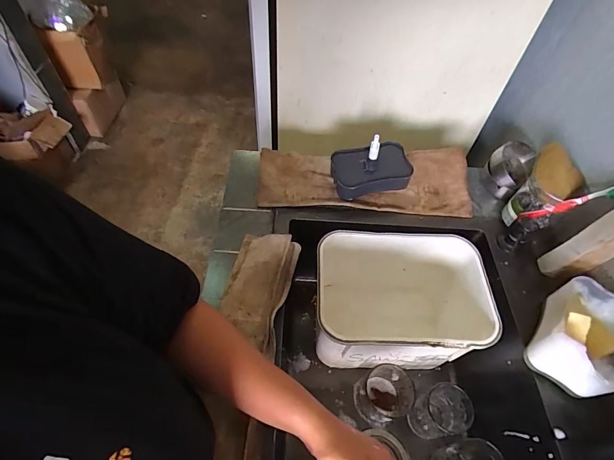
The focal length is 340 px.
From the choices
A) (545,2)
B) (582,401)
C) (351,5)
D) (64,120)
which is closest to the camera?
(582,401)

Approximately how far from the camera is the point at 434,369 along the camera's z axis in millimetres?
685

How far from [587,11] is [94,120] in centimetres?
233.2

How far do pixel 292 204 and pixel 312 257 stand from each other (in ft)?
0.568

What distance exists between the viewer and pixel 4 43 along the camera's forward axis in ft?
4.765

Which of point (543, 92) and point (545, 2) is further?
point (543, 92)

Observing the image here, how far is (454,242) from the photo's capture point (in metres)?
0.610

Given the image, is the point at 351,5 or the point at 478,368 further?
the point at 478,368

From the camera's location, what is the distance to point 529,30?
0.642 meters

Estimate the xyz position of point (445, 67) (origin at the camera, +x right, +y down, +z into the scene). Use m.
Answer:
(0.286, -0.335, 0.706)

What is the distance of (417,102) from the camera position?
0.784 metres

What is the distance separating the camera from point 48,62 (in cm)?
175.1

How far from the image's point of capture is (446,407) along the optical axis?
0.564 meters

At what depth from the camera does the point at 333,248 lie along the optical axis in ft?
1.994

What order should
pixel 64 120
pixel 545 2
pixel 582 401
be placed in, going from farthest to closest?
pixel 64 120 > pixel 545 2 > pixel 582 401

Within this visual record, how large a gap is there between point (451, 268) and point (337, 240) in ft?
0.804

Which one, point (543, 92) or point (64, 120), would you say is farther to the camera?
point (64, 120)

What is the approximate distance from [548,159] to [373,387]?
496mm

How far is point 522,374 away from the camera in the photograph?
640 mm

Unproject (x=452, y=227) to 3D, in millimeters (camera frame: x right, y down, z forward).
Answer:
(262, -4, 619)

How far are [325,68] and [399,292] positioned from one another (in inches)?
20.10

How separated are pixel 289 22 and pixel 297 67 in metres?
0.127

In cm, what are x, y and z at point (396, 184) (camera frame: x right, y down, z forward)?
(16.2, -8.2, 62.3)
